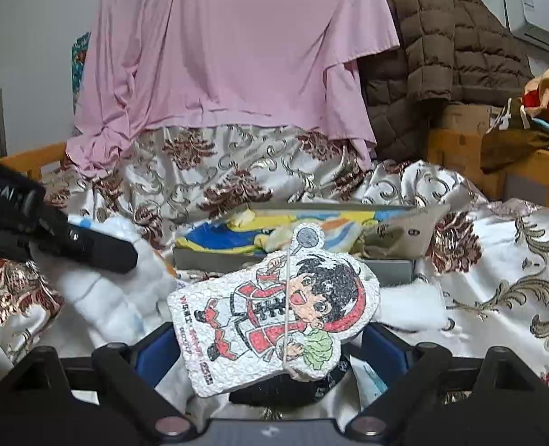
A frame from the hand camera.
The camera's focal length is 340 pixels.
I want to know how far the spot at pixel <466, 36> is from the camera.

About 739 mm

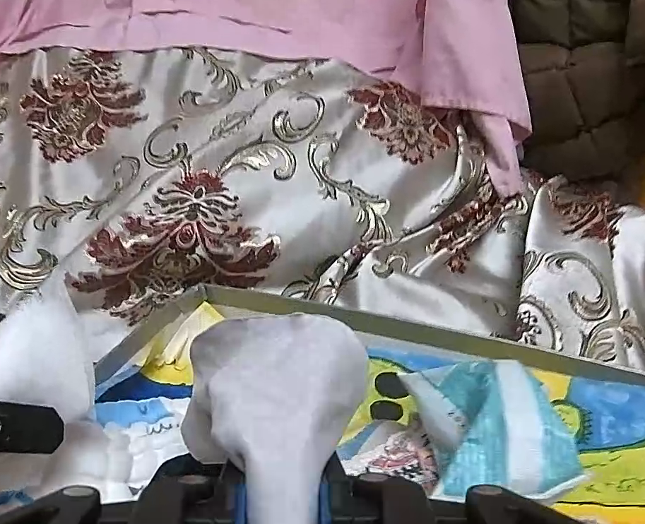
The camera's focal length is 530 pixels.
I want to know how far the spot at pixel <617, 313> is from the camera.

About 363 mm

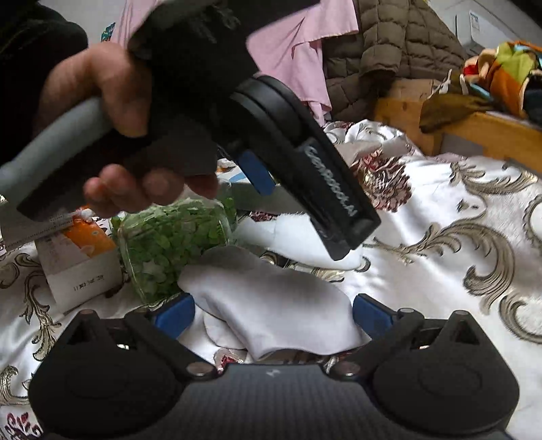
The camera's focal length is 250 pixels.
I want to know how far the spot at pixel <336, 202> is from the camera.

About 94 mm

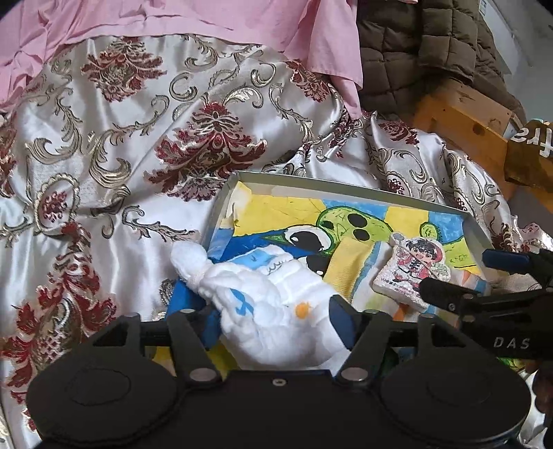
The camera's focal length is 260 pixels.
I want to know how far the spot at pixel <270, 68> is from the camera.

About 370 mm

